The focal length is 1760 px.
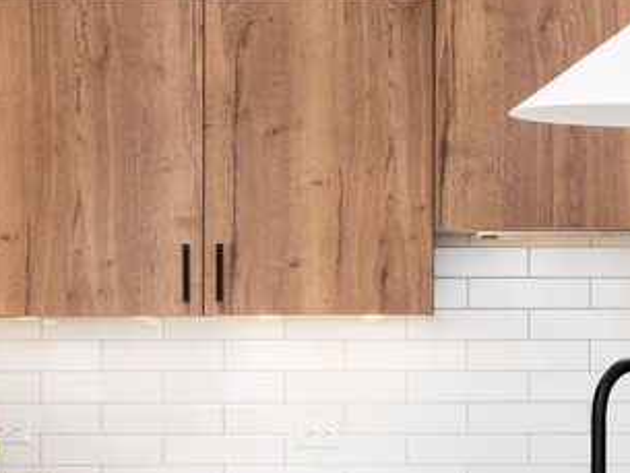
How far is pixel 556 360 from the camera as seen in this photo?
15.5 ft

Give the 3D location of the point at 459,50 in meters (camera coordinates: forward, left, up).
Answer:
(4.34, -0.36, 0.46)

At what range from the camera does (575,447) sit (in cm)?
469

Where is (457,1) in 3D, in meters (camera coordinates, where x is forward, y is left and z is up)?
(4.34, -0.35, 0.58)

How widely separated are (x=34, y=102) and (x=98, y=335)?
690mm

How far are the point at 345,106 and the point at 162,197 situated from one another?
51 cm

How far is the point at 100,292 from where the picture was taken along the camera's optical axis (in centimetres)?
443

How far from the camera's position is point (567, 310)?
471 cm

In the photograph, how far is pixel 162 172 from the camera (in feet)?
14.5

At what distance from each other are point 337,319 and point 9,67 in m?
1.09

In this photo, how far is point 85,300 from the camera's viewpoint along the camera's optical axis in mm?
4432

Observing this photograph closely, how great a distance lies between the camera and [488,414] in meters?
4.71

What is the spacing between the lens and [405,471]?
472 cm

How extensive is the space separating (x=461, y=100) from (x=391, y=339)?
751 mm

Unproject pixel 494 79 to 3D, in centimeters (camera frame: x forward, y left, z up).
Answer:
(434, -44, 39)

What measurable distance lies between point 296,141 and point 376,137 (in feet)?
0.66

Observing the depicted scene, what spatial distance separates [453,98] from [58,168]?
1.00 metres

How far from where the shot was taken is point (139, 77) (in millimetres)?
4441
